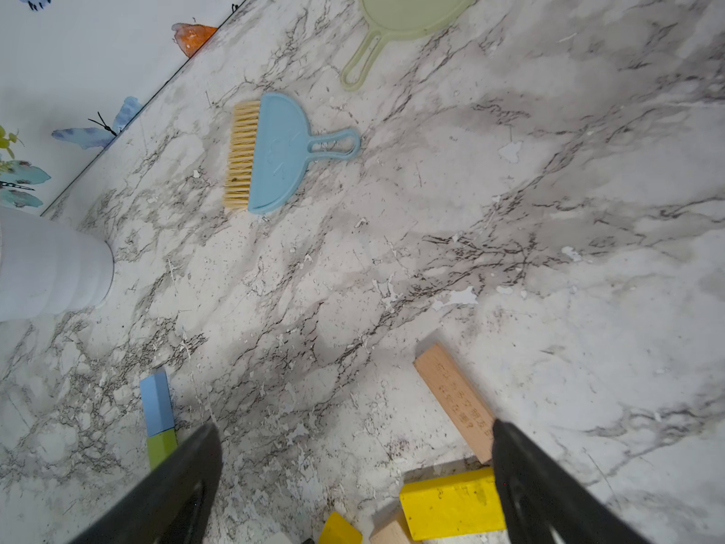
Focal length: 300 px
Check whether the distance from the camera to the point at (143, 77) exceeds 90 centimeters. True or false?
false
Can you tell how far the point at (629, 100) is from the camera? No need to be exact.
roughly 21 centimeters
What's the distance to the point at (401, 211) from the camera position? No need to be exact.
roughly 26 centimeters
What's the distance from my viewpoint to the point at (678, 99)? No need to be exact.
roughly 20 centimeters
The point at (377, 438) and the point at (569, 263): distance? No need to be exact.
roughly 19 centimeters
For this image, determine the depth of the point at (21, 407). No need to be exact.
roughly 47 centimeters
